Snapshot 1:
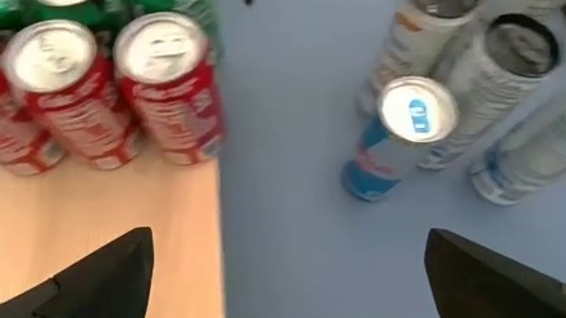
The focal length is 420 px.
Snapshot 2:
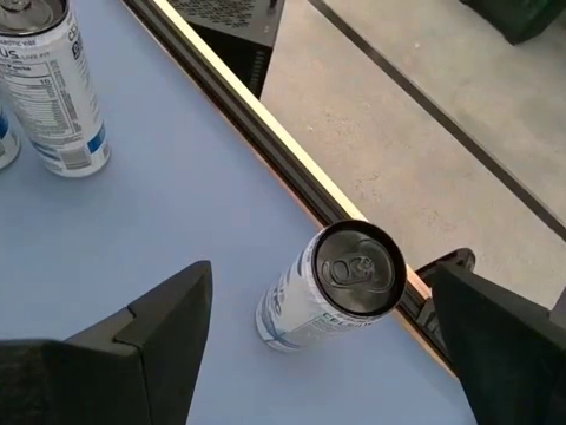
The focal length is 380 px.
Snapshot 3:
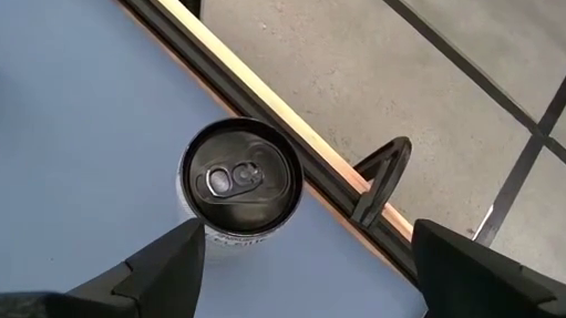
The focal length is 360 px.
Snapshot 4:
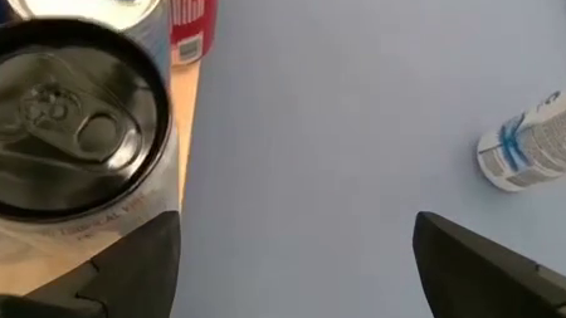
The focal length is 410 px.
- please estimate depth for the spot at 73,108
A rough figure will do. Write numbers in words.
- Four inches
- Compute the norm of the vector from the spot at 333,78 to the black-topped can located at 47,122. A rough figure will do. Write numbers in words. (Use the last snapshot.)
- Twelve inches
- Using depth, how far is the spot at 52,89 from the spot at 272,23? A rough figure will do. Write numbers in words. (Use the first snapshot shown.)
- Twelve inches
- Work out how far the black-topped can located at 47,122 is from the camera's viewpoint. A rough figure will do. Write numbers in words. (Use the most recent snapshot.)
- Four inches
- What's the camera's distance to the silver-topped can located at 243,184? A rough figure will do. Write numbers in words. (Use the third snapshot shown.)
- Six inches
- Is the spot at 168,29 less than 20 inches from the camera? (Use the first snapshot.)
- Yes
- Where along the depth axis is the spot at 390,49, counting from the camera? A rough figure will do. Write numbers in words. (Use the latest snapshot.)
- Fifteen inches
